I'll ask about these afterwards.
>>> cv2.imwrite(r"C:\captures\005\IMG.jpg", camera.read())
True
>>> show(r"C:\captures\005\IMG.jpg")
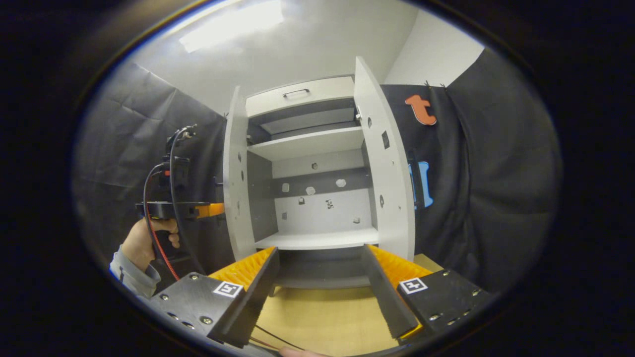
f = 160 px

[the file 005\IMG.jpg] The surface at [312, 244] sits 58 cm from the camera.
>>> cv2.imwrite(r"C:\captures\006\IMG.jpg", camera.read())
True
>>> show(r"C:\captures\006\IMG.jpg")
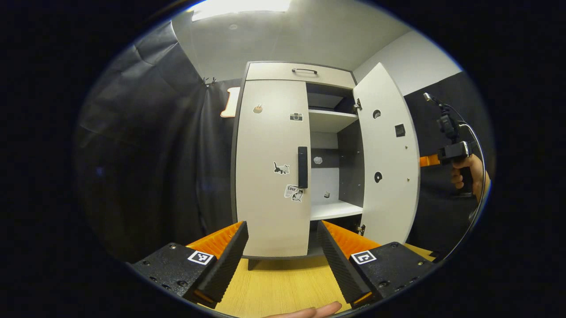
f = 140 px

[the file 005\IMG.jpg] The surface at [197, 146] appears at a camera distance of 79 cm.
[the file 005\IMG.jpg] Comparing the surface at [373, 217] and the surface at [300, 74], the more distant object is the surface at [300, 74].
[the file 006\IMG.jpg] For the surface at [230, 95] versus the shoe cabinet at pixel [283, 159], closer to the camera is the shoe cabinet at pixel [283, 159].
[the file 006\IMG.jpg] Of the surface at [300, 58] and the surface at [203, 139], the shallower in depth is the surface at [203, 139].
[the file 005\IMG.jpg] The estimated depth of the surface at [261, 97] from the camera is 63 cm.
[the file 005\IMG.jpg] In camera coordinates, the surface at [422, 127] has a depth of 83 cm.
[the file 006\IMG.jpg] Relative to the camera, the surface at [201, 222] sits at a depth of 87 cm.
